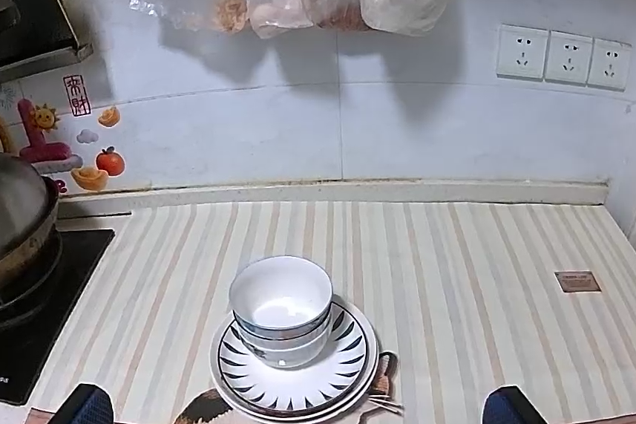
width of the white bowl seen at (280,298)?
11.7 centimeters
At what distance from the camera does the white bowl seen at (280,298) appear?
Roughly 56.7 centimeters.
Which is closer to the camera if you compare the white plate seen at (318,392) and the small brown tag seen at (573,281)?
The white plate is closer.
